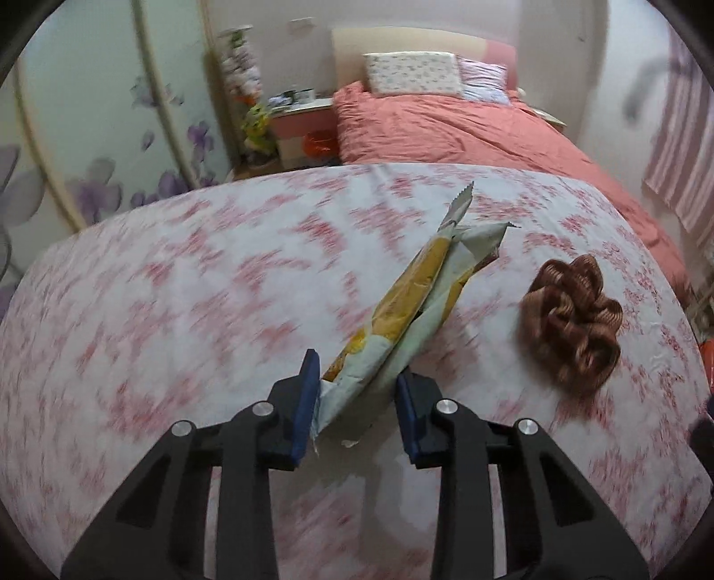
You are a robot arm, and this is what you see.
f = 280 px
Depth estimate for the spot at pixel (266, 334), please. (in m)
0.160 meters or so.
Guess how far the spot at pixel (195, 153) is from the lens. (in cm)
That's 123.9 centimeters.
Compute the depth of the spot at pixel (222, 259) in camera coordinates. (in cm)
It's about 20.4 centimeters away.
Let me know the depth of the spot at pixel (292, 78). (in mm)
About 1483 millimeters from the camera.
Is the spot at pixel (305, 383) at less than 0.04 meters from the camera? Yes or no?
No
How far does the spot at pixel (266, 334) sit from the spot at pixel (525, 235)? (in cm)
They're about 22.1 centimeters apart.
